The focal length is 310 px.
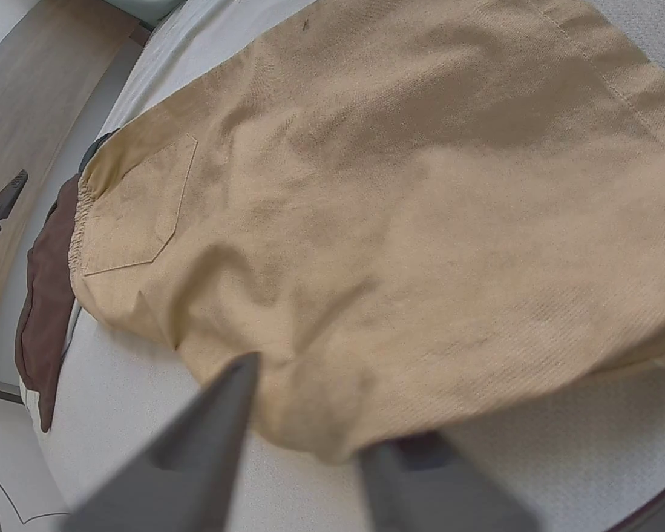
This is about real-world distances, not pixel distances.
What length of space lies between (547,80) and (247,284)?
0.146 m

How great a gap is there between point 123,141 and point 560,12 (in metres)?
0.376

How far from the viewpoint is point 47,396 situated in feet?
1.158

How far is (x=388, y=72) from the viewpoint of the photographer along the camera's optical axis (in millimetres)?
134

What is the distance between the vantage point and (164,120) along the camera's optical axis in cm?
25.6

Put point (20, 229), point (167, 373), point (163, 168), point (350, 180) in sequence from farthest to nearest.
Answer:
1. point (20, 229)
2. point (163, 168)
3. point (167, 373)
4. point (350, 180)

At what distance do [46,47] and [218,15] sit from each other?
0.872 meters

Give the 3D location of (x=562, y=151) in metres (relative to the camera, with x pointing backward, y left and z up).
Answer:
(-0.090, -0.080, 0.035)

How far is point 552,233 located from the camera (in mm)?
94

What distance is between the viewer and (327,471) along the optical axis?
118 millimetres

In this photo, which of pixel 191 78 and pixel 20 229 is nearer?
pixel 191 78

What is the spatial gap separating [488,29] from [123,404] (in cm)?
34.8

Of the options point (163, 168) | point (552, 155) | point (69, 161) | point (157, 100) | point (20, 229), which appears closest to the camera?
point (552, 155)

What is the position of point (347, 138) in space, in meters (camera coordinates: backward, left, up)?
(-0.141, -0.008, 0.060)

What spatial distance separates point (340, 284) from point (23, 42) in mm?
1327

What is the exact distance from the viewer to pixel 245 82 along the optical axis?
0.198m

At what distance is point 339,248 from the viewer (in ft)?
0.421

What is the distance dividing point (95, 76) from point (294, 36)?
3.725ft

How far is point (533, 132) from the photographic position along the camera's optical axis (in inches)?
3.70

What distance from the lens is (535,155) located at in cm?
9.6

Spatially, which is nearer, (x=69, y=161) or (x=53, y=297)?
(x=53, y=297)

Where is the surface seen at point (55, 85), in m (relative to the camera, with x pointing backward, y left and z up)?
(-0.682, 0.927, 0.557)

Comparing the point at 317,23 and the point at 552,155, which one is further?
the point at 317,23
